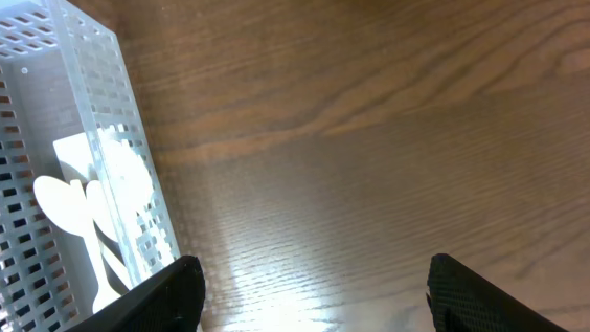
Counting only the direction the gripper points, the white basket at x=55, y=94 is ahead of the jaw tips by 23.2cm.
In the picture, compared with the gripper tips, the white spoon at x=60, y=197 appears higher.
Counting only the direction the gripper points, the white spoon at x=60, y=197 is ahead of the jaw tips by 18.4cm.
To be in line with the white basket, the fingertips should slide 23.5cm to the left.
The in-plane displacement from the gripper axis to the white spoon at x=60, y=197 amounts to 22.3cm to the left and 8.6cm down.
